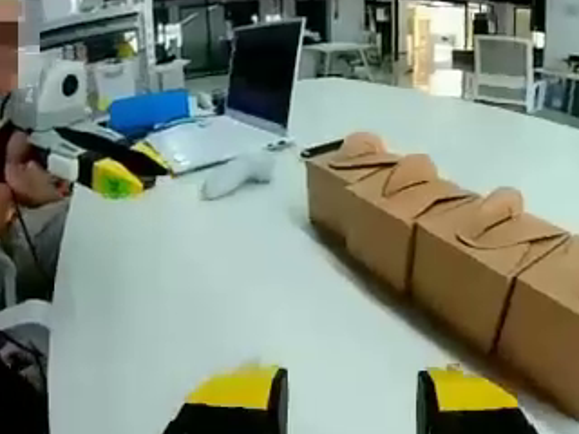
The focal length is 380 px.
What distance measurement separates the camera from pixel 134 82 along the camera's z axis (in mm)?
2018

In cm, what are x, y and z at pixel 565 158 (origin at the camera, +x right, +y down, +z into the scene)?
(55.1, -11.4, 61.7)

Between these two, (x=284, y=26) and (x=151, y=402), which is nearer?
(x=151, y=402)

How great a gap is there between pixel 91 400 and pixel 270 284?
0.207 metres

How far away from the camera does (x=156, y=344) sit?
1.014 ft

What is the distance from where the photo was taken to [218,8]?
196.60 inches

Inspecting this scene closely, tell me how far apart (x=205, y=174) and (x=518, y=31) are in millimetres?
5441

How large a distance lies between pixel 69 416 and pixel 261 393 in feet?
0.817

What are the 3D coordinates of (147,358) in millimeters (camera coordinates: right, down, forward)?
(-124, 120, 294)

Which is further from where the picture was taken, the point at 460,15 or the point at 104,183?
the point at 460,15

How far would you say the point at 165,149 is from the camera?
2.637 feet

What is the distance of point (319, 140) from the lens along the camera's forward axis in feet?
2.660

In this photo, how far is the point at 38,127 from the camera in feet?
1.006

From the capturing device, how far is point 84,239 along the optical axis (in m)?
0.489

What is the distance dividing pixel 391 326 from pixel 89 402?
0.261 meters

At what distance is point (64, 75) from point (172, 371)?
28.9cm

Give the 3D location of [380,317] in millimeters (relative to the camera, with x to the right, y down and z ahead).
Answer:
(78, 89, 319)

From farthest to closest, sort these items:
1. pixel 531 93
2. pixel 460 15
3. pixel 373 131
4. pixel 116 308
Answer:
pixel 460 15 > pixel 531 93 > pixel 373 131 > pixel 116 308

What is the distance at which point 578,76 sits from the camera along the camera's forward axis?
2.420 metres

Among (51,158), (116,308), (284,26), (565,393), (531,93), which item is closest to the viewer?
(565,393)

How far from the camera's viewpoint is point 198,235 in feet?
1.563

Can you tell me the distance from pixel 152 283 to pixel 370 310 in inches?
9.02
